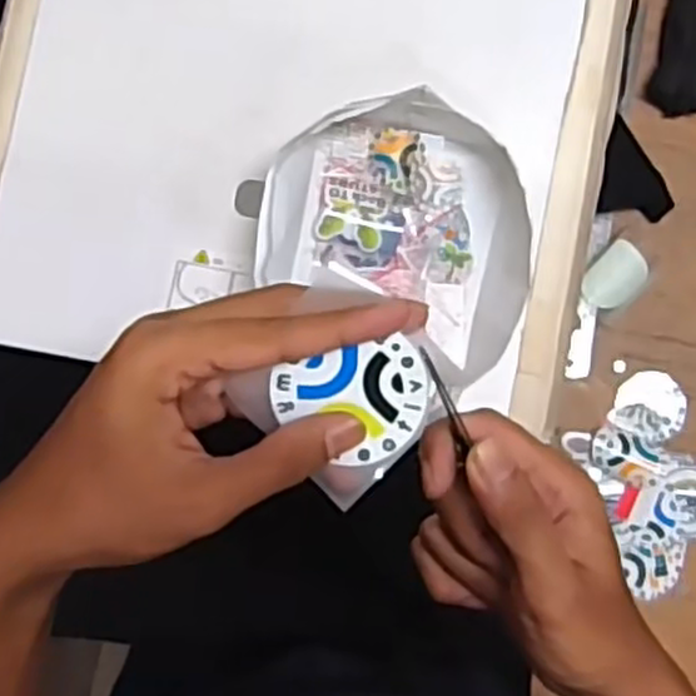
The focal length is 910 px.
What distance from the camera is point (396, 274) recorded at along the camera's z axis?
1.857 ft

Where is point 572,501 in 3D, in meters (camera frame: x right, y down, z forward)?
(0.090, 0.061, 0.363)

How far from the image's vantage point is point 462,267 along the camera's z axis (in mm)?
570

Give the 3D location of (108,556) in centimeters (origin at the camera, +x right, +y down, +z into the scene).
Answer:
(-8.4, 7.3, 32.3)

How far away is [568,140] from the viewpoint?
1.906 ft

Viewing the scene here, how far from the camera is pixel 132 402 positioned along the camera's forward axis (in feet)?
1.039

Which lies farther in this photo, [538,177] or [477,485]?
[538,177]

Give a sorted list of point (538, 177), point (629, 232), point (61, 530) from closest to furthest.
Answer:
point (61, 530) → point (538, 177) → point (629, 232)

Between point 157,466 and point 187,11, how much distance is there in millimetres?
371

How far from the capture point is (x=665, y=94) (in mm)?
740

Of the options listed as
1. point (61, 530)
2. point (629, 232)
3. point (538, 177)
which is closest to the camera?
point (61, 530)

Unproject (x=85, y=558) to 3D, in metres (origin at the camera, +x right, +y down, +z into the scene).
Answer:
(-0.091, 0.073, 0.322)

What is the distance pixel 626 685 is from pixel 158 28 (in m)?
0.467

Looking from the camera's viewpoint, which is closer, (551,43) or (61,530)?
(61,530)

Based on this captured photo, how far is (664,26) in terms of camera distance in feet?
2.469

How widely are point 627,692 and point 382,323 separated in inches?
7.12

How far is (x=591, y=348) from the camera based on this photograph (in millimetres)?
739

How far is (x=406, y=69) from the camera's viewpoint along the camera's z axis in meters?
0.582

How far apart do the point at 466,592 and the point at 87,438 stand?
0.577 ft

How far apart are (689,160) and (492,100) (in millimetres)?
248

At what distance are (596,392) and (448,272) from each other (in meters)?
0.237

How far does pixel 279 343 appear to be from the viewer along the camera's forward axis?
1.050 ft

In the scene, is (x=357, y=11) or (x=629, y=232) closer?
(x=357, y=11)
